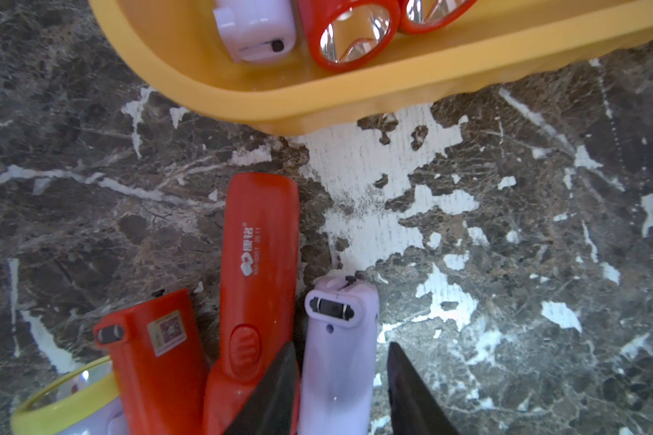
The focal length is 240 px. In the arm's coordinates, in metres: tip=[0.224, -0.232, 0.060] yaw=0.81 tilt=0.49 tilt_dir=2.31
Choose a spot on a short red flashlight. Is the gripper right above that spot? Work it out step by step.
Short red flashlight: at (155, 349)
Going straight down, the gripper lands at: (340, 335)
Offset right in the picture ≈ -0.086 m
Offset up in the picture ≈ -0.007 m
Picture right, in the arm's axes = (cos(yaw), sin(yaw)) = (cos(0.81), sin(0.81)) = (0.689, 0.724)
Picture up, in the arm's axes = (-sin(yaw), cos(yaw)) = (-0.724, 0.689)
Move = offset right × picture right + offset up × picture up = -0.086 × (0.689, 0.724) + (-0.007) × (-0.724, 0.689) = (-0.054, -0.067) m
New position = tip + move = (0.224, -0.232) + (-0.054, -0.067) = (0.170, -0.299) m
Distance to move = √((-0.054)² + (-0.067)²) = 0.086 m
Lined up (within 0.02 m)? 0.086 ≥ 0.02, so no
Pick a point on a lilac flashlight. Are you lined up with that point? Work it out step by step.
Lilac flashlight: at (340, 313)
Going straight down, the gripper lands at: (340, 335)
Offset right in the picture ≈ 0.000 m
Offset up in the picture ≈ 0.010 m
Picture right, in the arm's axes = (cos(yaw), sin(yaw)) = (cos(0.81), sin(0.81)) = (0.689, 0.724)
Picture up, in the arm's axes = (-sin(yaw), cos(yaw)) = (-0.724, 0.689)
Move = offset right × picture right + offset up × picture up = 0.000 × (0.689, 0.724) + 0.010 × (-0.724, 0.689) = (-0.007, 0.007) m
New position = tip + move = (0.224, -0.232) + (-0.007, 0.007) = (0.217, -0.225) m
Distance to move = √((-0.007)² + 0.007²) = 0.010 m
Lined up (within 0.02 m)? 0.010 < 0.02, so yes
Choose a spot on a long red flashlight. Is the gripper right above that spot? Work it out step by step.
Long red flashlight: at (260, 240)
Going straight down, the gripper lands at: (340, 335)
Offset right in the picture ≈ -0.035 m
Offset up in the picture ≈ 0.040 m
Picture right, in the arm's axes = (cos(yaw), sin(yaw)) = (cos(0.81), sin(0.81)) = (0.689, 0.724)
Picture up, in the arm's axes = (-sin(yaw), cos(yaw)) = (-0.724, 0.689)
Move = offset right × picture right + offset up × picture up = -0.035 × (0.689, 0.724) + 0.040 × (-0.724, 0.689) = (-0.053, 0.002) m
New position = tip + move = (0.224, -0.232) + (-0.053, 0.002) = (0.171, -0.230) m
Distance to move = √((-0.053)² + 0.002²) = 0.053 m
Lined up (within 0.02 m)? 0.053 ≥ 0.02, so no
